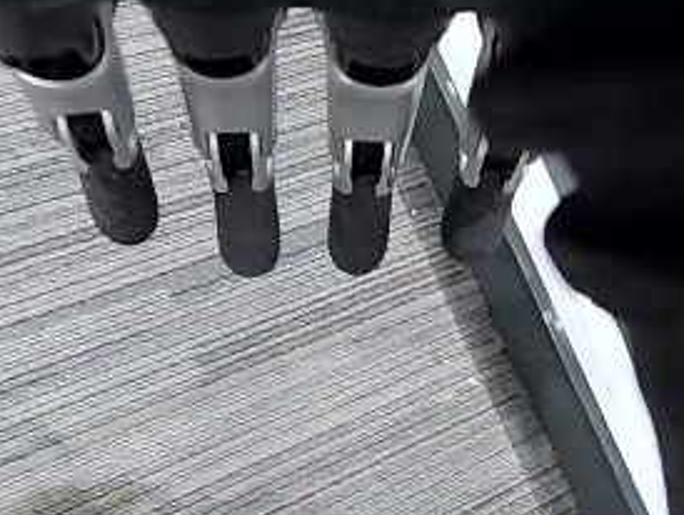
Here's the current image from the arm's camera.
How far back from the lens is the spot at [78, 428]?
approximately 55.4cm
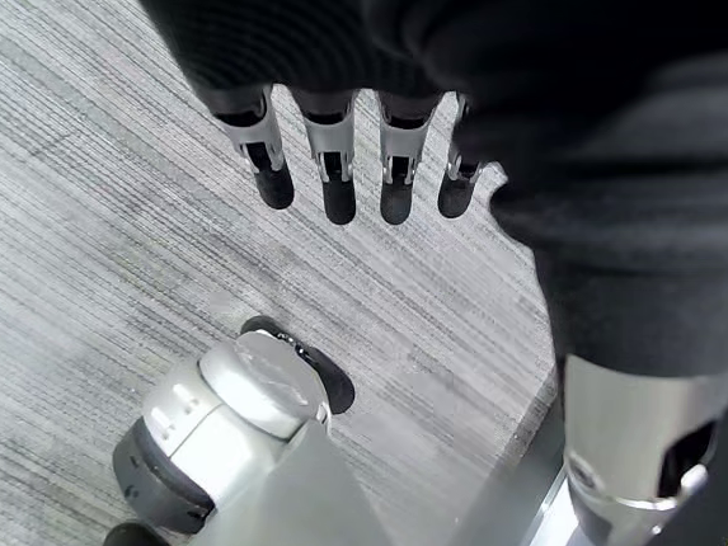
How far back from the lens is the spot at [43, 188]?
approximately 49.5cm
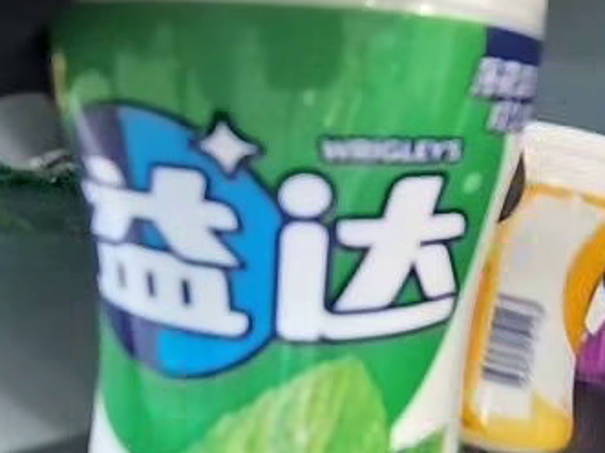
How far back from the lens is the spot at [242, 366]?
approximately 6.0cm
